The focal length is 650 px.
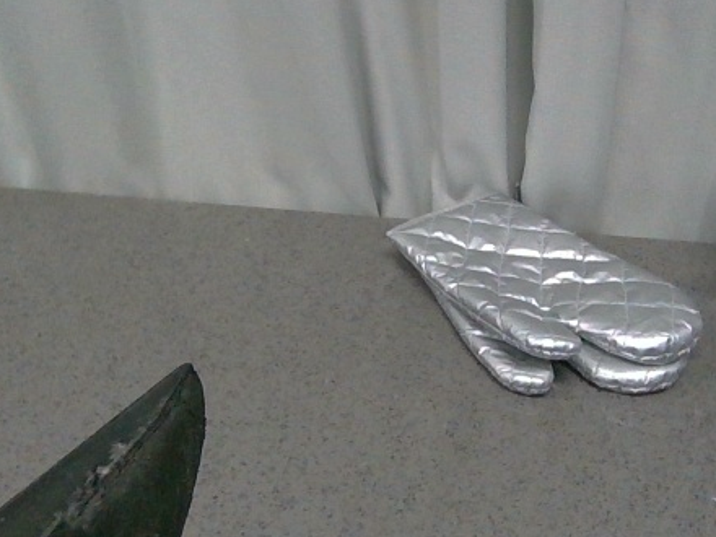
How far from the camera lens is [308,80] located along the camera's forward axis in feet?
2.08

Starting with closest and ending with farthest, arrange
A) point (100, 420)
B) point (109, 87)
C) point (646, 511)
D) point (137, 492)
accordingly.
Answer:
point (137, 492)
point (646, 511)
point (100, 420)
point (109, 87)

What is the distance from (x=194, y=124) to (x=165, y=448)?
2.104 ft

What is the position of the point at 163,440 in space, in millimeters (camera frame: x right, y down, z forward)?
(-25, 22, 85)

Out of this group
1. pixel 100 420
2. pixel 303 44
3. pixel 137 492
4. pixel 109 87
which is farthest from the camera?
pixel 109 87

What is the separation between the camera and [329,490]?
41.9 cm

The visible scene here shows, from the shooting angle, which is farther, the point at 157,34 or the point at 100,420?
the point at 157,34

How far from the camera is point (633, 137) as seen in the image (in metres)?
0.61

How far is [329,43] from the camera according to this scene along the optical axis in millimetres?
609

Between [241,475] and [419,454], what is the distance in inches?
4.63

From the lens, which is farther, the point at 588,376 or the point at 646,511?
the point at 588,376

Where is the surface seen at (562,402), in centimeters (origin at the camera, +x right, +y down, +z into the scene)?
(15.4, 10.1, 47.9)

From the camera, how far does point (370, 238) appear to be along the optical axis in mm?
675

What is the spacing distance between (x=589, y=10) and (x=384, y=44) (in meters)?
0.19

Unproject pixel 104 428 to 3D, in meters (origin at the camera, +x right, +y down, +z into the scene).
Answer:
(-0.032, 0.020, 0.084)

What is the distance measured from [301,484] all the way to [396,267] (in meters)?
0.26

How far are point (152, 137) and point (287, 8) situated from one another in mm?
213

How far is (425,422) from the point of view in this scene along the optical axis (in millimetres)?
465

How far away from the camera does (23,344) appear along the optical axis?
548 millimetres

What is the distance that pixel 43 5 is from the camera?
2.085 feet

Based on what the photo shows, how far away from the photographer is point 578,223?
0.66 meters

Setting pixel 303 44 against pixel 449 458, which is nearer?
pixel 449 458

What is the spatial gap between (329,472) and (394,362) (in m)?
0.12
